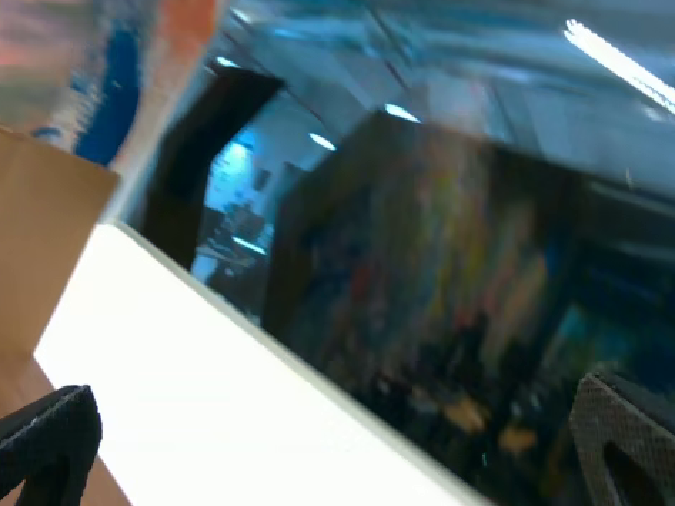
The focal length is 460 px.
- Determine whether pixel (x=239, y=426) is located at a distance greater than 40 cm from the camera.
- yes
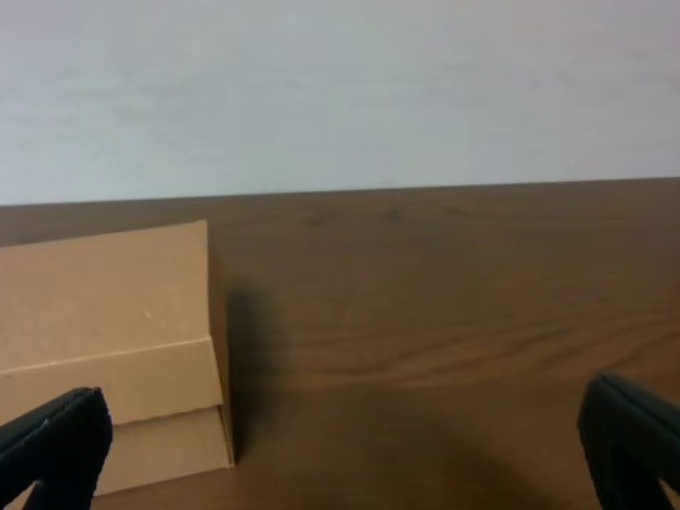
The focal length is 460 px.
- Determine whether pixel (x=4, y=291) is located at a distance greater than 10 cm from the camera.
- yes
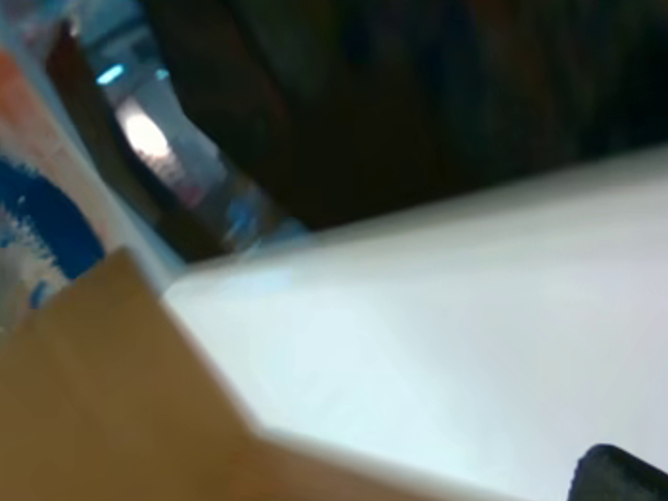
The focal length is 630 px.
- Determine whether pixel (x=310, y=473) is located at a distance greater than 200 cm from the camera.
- no
